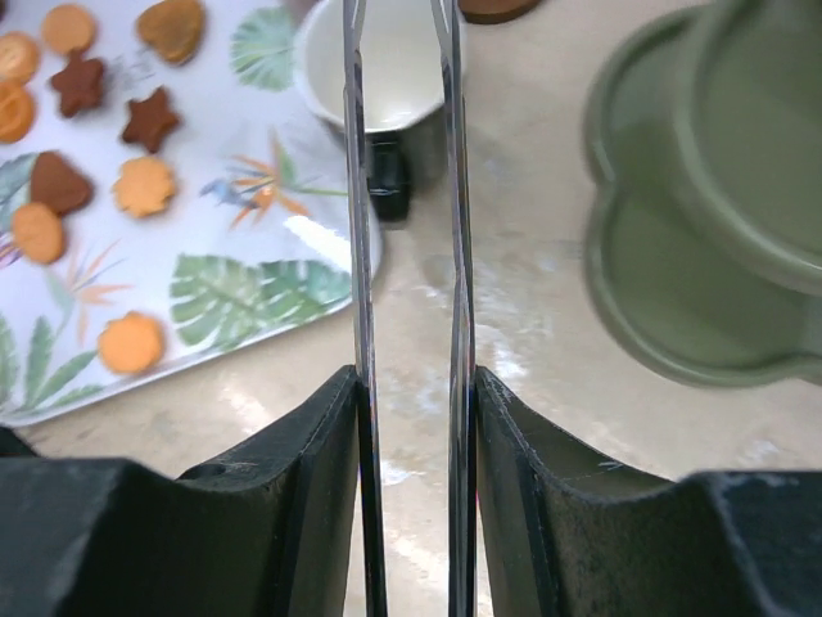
the leaf-patterned tray at (244,262) distance from viewpoint: 0.35 m.
true width of the orange biscuit at (132,341): 0.04 m.
estimated depth of the orange biscuit at (132,341): 0.34 m.
the brown leaf biscuit at (170,26) distance from the orange biscuit at (132,341): 0.23 m.
sensor-to-brown leaf biscuit at (170,26) distance: 0.36 m.
